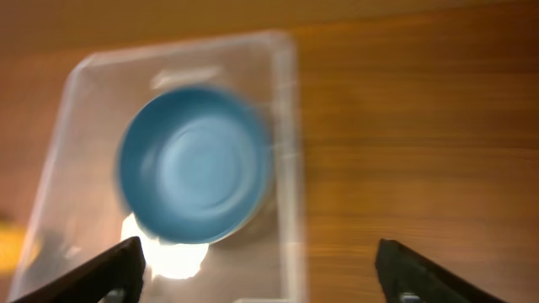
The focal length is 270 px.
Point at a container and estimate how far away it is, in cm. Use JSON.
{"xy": [246, 269], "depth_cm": 34.8}
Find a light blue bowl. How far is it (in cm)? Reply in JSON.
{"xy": [195, 159], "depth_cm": 38.2}
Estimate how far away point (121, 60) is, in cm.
51.0
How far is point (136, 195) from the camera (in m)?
0.341
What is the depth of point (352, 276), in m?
0.328
